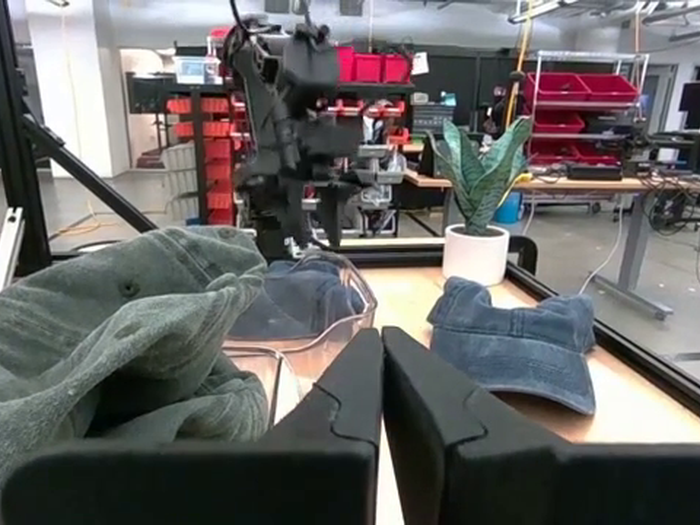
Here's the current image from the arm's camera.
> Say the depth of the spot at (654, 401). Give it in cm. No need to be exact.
roughly 43 centimetres
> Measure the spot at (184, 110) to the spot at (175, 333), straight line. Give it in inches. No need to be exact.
roughly 109 inches
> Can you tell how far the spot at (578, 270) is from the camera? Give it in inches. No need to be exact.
roughly 134 inches
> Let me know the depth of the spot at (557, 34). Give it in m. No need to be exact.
roughly 4.82 metres
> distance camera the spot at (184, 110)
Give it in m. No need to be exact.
roughly 2.63 metres
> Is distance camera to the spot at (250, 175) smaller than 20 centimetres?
no
